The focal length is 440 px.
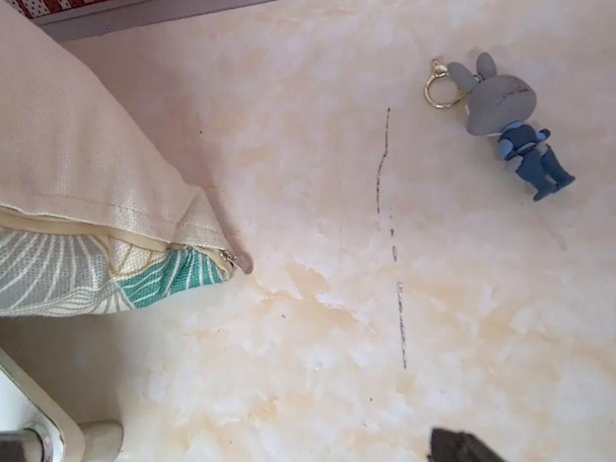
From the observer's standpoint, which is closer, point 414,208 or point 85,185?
point 85,185

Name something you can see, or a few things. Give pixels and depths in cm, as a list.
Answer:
- grey rabbit (498, 120): 25.3 cm

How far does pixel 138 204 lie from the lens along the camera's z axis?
8.82 inches

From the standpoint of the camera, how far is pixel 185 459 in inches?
10.08

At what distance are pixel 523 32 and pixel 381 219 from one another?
0.135 metres

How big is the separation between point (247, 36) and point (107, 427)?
0.279 m

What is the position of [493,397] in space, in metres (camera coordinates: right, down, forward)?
(0.086, 0.075, 0.237)

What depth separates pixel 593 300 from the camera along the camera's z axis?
0.242m

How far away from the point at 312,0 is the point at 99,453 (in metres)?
0.326

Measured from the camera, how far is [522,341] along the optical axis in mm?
242

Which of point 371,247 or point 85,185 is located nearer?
point 85,185

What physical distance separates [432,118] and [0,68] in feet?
0.774

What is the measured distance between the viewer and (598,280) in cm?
24.4

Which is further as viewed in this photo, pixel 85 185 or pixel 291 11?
pixel 291 11

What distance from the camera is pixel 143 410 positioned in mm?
269

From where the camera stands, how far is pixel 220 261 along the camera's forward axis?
0.276 metres

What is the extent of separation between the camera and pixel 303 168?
296 mm

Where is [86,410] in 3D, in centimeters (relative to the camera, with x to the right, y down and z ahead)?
(-14.9, 11.3, 27.7)
